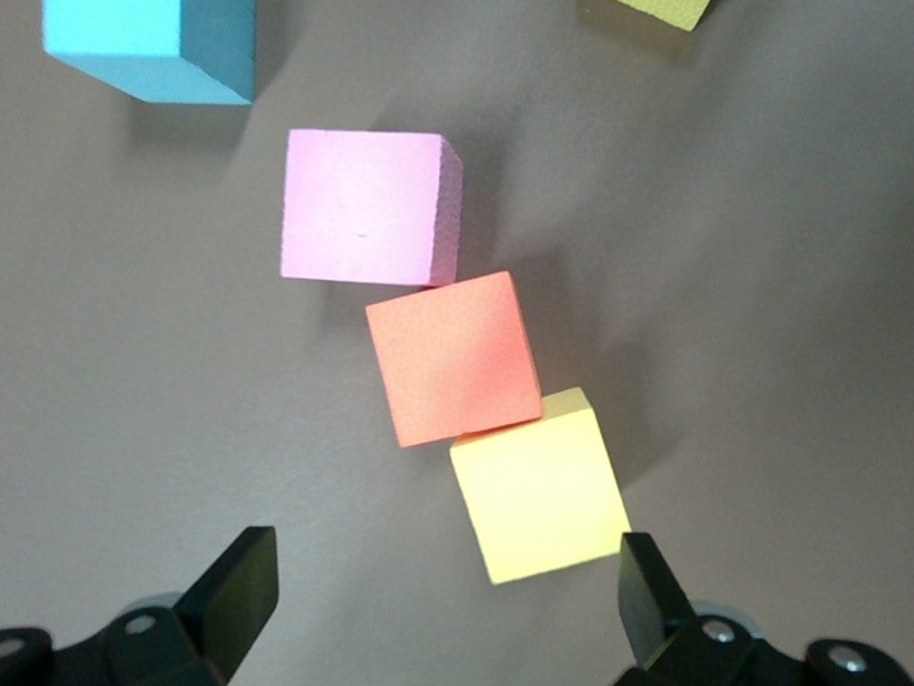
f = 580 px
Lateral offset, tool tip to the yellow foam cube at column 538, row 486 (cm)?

right 3.2 centimetres

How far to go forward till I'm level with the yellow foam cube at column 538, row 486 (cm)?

~7.1 centimetres

